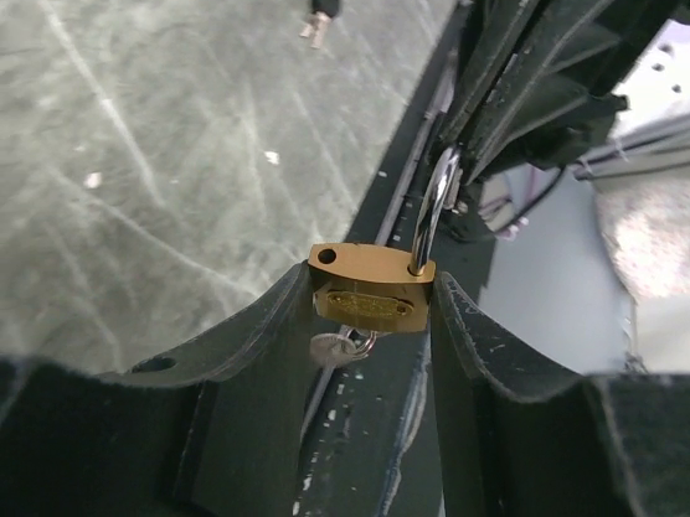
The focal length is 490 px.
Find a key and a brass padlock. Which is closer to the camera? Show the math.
Key: at (327, 3), depth ≈ 37.1 cm
Brass padlock: at (365, 287), depth ≈ 14.0 cm
Depths: 14.0 < 37.1
Closer to the camera: brass padlock
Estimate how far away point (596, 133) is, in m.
0.39
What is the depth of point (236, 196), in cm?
27.5
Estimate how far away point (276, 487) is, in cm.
9.2
